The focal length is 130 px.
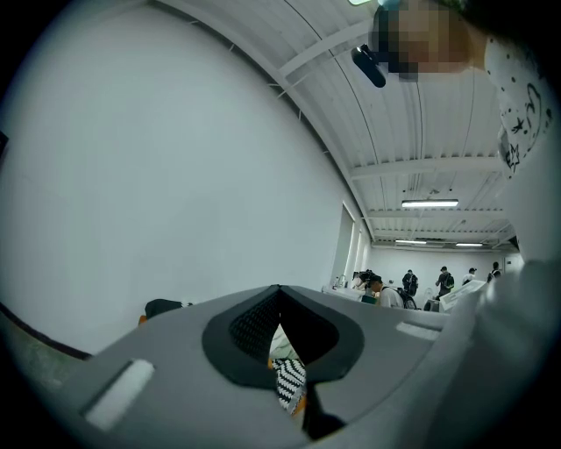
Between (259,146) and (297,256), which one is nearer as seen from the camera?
(259,146)

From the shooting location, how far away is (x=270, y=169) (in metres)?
1.084

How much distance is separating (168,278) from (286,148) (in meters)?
1.403

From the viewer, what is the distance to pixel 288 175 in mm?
1253

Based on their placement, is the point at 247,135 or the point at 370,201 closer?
the point at 247,135

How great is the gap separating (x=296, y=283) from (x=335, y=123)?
81.07 inches

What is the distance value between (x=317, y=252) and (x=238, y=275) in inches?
43.35

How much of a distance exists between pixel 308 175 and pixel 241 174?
2.901 feet

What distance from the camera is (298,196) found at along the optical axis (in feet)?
4.457

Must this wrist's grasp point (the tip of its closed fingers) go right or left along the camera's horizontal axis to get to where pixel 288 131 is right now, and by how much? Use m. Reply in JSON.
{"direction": "right", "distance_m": 0.082}

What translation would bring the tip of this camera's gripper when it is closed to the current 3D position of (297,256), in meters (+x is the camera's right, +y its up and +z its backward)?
(0.171, -0.304, -1.240)

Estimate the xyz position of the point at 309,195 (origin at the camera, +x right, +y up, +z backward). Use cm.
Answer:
(34.5, 32.1, -151.7)

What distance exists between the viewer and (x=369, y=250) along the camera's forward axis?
4909mm

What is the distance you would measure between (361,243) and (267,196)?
4185 mm

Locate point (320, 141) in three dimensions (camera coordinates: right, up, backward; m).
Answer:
(0.601, 1.220, -1.771)

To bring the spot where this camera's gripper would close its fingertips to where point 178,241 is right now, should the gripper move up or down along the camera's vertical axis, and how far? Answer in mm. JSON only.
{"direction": "down", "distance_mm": 51}

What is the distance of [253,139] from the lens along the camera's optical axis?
3.131 feet

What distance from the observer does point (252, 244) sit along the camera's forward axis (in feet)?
3.139

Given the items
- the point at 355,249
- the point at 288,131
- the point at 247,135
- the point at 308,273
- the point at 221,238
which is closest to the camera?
the point at 221,238

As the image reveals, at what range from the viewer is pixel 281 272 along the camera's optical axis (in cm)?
117.9

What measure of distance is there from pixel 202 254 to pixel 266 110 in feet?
4.429

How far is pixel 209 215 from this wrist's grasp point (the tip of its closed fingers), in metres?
0.769

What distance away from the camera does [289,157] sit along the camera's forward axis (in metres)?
1.264

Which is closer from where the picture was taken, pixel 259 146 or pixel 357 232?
pixel 259 146

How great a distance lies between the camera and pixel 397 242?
14.013 ft

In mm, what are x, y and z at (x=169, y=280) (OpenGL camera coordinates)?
(-597, -312, -555)

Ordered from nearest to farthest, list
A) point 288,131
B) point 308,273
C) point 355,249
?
point 288,131 → point 308,273 → point 355,249
